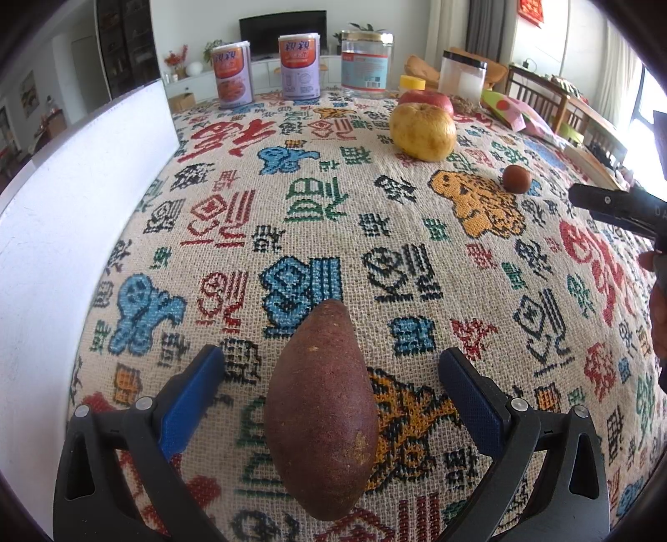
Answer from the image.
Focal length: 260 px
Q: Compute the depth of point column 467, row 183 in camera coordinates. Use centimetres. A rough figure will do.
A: About 20 cm from the camera.
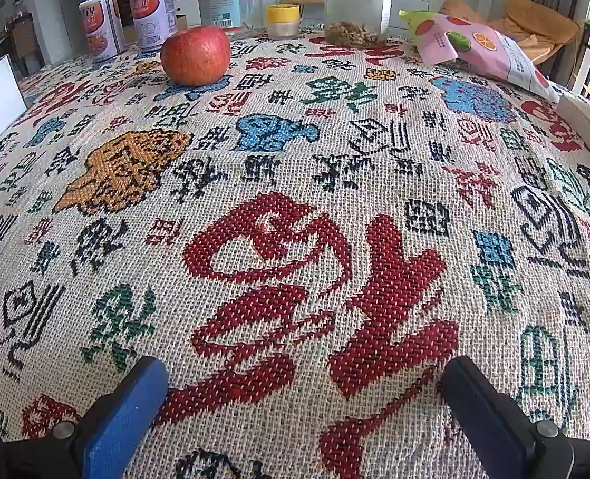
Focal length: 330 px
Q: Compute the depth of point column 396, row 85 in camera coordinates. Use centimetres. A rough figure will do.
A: About 26 cm from the camera.
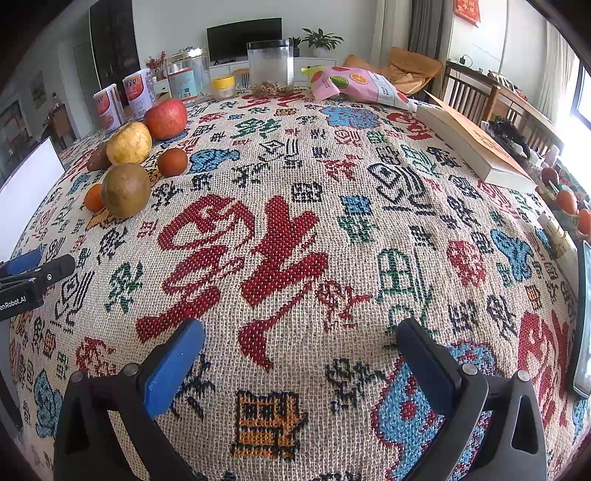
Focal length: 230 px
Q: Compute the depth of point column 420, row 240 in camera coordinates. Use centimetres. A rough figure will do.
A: About 14 cm from the camera.
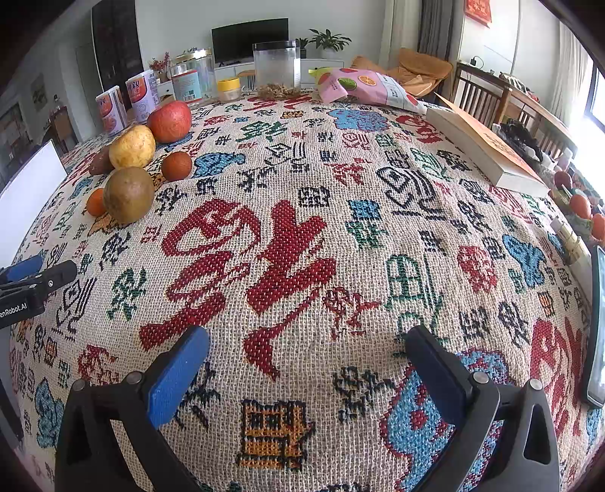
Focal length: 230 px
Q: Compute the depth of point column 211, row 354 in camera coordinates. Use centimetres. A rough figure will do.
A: About 10 cm from the camera.
